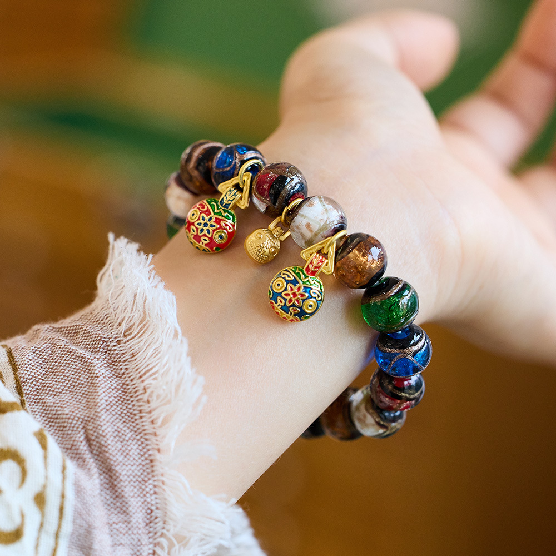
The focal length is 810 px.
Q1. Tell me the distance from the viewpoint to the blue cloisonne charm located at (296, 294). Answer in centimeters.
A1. About 16.2 centimeters

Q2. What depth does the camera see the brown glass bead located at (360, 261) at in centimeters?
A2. About 16.5 centimeters

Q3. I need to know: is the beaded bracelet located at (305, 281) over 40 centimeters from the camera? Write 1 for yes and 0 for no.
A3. 0

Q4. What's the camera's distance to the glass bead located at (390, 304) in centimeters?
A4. About 16.5 centimeters

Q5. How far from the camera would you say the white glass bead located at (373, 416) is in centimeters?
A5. About 18.7 centimeters

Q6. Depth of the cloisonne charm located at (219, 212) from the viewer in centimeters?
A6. About 17.1 centimeters

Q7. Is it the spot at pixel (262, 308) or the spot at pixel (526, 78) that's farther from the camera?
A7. The spot at pixel (526, 78)

